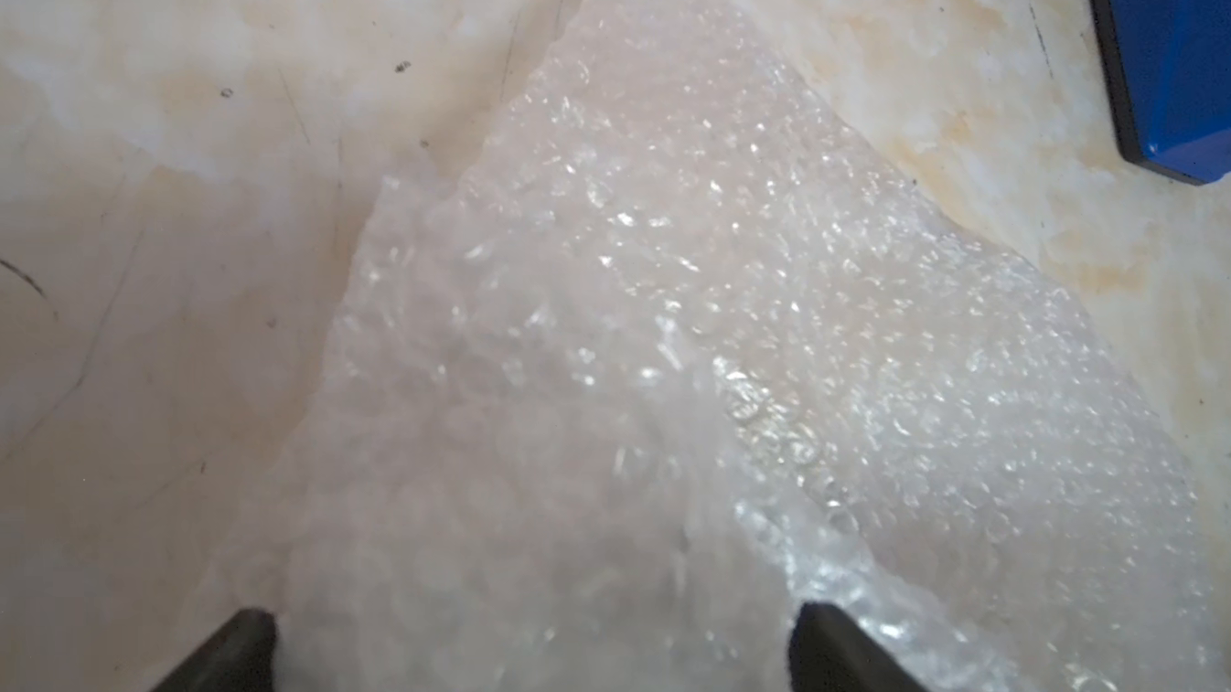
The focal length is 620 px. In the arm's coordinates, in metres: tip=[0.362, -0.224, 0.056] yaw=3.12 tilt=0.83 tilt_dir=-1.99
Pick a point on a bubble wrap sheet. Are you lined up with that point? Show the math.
Bubble wrap sheet: at (666, 215)
Where the gripper would land if it went straight down: (455, 594)
Gap right in the image ~ 0.056 m
Gap up in the image ~ 0.088 m
Image right, in the arm's axes = (cos(yaw), sin(yaw)) = (cos(3.12), sin(3.12)) = (-1.000, 0.022)
Image up, in the arm's axes = (-sin(yaw), cos(yaw)) = (-0.022, -1.000)
Move = gap right * image right + gap up * image up = 0.056 * (-1.000, 0.022) + 0.088 * (-0.022, -1.000) = (-0.058, -0.087) m
New position = tip + move = (0.362, -0.224) + (-0.058, -0.087) = (0.304, -0.311) m
Length of the move = sqrt((-0.058)**2 + (-0.087)**2) = 0.105 m
Lined up (within 0.02 m)? 0.105 >= 0.02, so no
